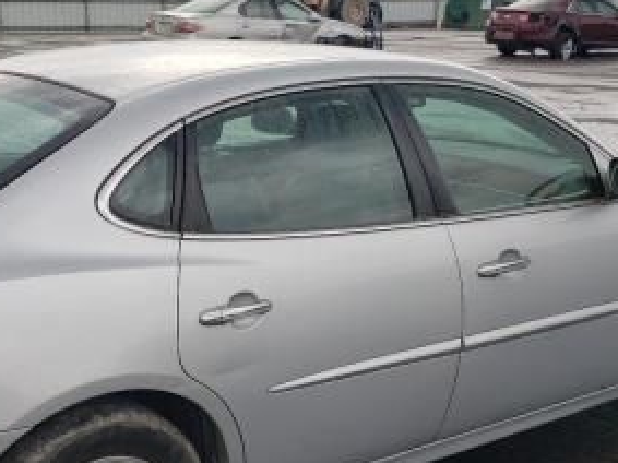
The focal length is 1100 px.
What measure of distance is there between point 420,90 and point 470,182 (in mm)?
344

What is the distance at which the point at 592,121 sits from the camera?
15.2 metres

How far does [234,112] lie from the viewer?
3.18 meters

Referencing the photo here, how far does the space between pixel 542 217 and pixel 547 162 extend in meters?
0.27

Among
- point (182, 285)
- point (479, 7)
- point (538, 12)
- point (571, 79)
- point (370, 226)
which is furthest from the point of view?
point (479, 7)

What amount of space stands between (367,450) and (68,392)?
114cm

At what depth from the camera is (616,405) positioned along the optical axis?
4.97 m

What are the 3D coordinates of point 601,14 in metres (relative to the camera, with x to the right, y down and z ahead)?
(7.37, -5.46, 29.81)

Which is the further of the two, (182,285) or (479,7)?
(479,7)

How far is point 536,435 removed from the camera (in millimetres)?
4540

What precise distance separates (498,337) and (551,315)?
0.27 metres

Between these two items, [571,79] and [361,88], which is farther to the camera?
[571,79]

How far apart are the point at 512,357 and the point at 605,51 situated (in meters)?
30.2

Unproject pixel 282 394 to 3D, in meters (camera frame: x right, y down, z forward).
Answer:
(-0.07, 0.45, 3.04)

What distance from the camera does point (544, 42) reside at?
2864cm

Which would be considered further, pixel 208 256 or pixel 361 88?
pixel 361 88

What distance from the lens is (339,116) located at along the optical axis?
11.3ft

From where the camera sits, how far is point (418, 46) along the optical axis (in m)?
33.3

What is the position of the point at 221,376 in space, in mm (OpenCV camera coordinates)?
(-230, 384, 2883)

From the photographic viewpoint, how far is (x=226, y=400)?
114 inches

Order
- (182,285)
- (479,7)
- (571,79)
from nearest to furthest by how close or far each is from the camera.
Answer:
(182,285), (571,79), (479,7)

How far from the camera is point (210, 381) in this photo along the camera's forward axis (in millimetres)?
2859

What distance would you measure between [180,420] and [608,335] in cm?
180
